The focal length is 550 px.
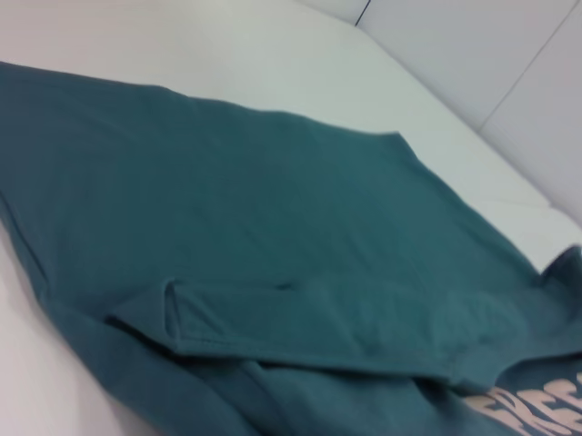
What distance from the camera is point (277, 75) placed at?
0.70m

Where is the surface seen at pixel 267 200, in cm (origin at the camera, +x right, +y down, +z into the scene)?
(-1.4, -1.7, 44.0)

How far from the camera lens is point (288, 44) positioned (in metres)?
0.84

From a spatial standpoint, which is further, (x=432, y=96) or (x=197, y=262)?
(x=432, y=96)

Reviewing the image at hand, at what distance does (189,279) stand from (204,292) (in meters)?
0.01

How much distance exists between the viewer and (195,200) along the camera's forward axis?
1.277 ft

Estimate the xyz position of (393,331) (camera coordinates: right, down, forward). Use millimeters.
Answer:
(74, 75, 382)

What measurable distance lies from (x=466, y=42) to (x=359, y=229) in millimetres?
691

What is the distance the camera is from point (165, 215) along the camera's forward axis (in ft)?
1.18

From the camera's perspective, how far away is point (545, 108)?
914mm

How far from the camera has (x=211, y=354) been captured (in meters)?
0.28

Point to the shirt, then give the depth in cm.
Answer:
[274, 246], 39.3 cm

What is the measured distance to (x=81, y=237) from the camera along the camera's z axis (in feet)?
1.00

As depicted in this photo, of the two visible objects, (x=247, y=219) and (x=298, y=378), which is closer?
(x=298, y=378)

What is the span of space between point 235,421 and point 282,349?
0.07 meters

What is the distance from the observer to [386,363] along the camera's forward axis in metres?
0.34

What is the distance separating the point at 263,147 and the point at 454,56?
667 millimetres

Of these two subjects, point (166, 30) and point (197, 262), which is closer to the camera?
point (197, 262)
